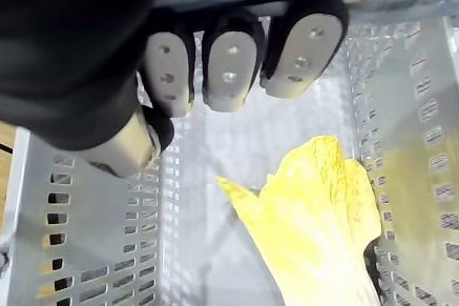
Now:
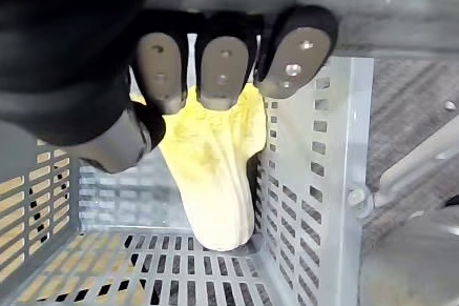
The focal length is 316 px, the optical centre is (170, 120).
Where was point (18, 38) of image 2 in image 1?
on the gripper
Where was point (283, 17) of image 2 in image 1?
on the gripper
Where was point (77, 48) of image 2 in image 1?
on the gripper
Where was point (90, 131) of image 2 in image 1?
on the gripper
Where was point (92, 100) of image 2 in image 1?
on the gripper
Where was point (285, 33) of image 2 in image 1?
on the gripper
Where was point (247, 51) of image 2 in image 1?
on the gripper
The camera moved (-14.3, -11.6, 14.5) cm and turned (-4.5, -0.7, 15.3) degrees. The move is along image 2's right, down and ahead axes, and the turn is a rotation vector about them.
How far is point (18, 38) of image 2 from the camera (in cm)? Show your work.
In image 1: it moves with the camera, so can't triangulate
Depth by eye ≈ 4.9 cm
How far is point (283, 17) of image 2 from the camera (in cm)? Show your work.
In image 1: it moves with the camera, so can't triangulate
Depth by eye ≈ 7.3 cm
